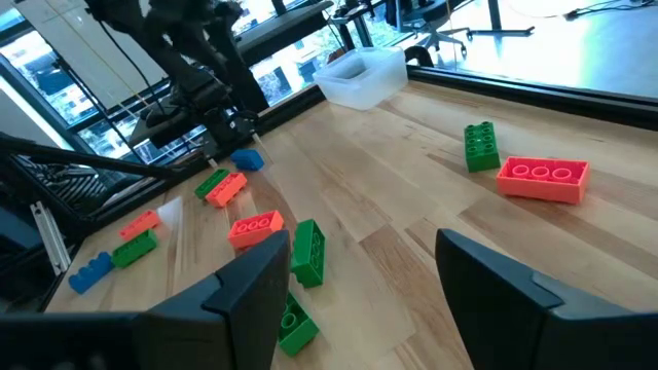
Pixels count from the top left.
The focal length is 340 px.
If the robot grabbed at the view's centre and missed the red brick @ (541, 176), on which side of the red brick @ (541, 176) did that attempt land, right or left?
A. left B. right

A

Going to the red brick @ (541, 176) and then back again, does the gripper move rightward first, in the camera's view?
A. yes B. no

A

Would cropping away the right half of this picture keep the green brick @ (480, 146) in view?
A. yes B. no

B

